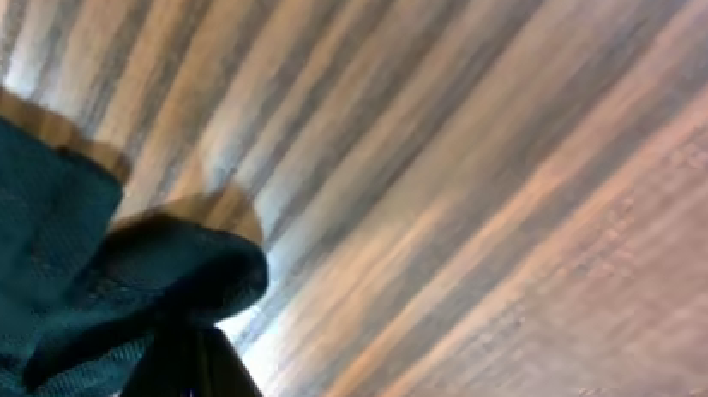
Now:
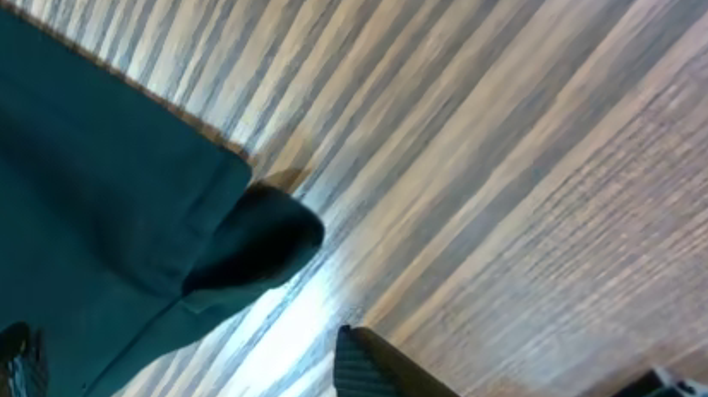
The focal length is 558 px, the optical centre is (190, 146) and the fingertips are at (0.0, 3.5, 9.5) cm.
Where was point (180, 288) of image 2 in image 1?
[21, 381]
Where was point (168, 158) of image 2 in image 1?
out of view
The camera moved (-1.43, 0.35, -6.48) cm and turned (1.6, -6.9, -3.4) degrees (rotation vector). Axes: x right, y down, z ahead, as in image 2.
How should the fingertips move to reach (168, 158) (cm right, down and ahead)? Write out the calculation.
Same point in image 1: out of view, so can't triangulate
Estimated depth ≈ 15.4 cm
Right of the camera = (x - centre x) · depth / focal length = (168 - 190) · 15.4 / 558 = -0.6 cm
Down from the camera = (y - centre y) · depth / focal length = (158 - 146) · 15.4 / 558 = 0.3 cm
Offset = (right, down, depth) - fingertips = (-0.6, 0.3, 15.4) - (0.0, 3.5, 9.5) = (-0.6, -3.2, 5.9) cm
If I closed now, would that point be between the fingertips? no
